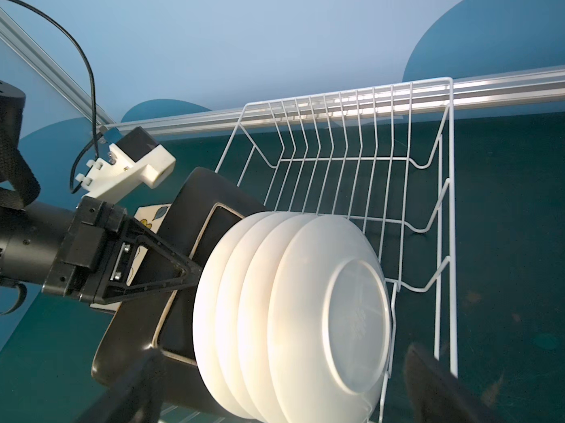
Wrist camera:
Operator: versus the dish rack at <329, 160>, is the plate at <329, 308> farther or closer in camera depth?
Robot: closer
Operator: In the picture, does the path from the plate at <329, 308> to the dish rack at <329, 160> go down or up?
Robot: up
Operator: Quick one: is the gripper right or left of the dish rack at <329, 160> in the frame?
Robot: left
Operator: To keep away from the plate at <329, 308>, should the gripper head left or head right?
Robot: left
